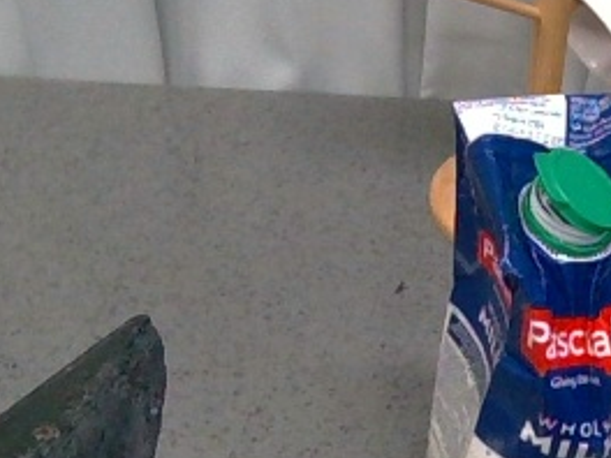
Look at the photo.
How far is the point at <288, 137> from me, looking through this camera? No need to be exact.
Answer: 26 inches
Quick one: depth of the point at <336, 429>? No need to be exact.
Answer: 18 inches
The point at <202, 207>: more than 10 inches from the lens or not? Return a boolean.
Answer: True
